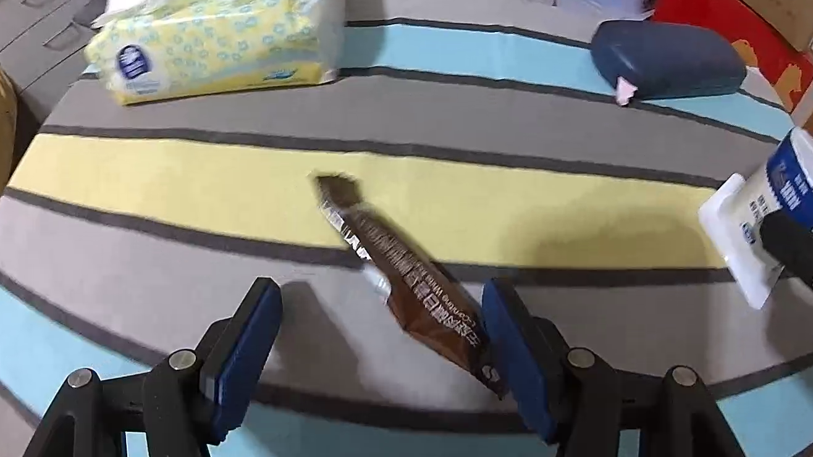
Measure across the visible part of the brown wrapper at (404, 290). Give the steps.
Physical size ≈ 2.1 cm
Opposite edges: (388, 307), (434, 261)
Size in the image = √((434 - 388)² + (307 - 261)²) = 65 px
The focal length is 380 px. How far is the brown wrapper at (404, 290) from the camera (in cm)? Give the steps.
Distance = focal length × physical size / size in the image = 380 × 2.1 / 65 = 12.3 cm
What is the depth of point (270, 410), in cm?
9.8
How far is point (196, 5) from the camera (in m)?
0.14
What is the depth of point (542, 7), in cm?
22.2
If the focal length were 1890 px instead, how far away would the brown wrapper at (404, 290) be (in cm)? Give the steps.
Distance = focal length × physical size / size in the image = 1890 × 2.1 / 65 = 61.1 cm
